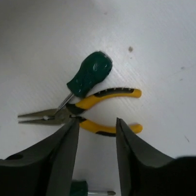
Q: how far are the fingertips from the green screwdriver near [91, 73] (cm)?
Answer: 8.8
